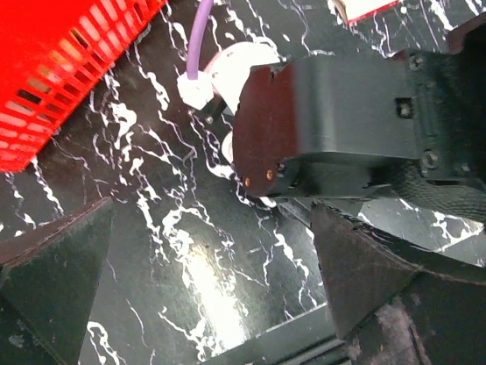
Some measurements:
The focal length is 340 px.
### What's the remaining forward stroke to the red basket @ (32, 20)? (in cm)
18.5

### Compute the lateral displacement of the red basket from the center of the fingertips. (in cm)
left: 14.9

